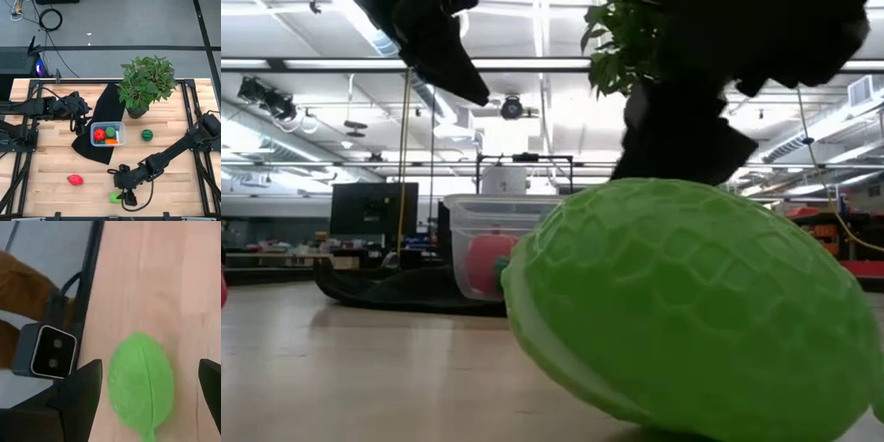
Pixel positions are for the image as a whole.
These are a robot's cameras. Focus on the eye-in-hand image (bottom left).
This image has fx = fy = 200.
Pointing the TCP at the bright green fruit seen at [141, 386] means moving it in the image down.
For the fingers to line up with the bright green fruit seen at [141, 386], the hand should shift 0.006 m to the left.
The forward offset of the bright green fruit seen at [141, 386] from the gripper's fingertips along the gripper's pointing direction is 0.012 m.
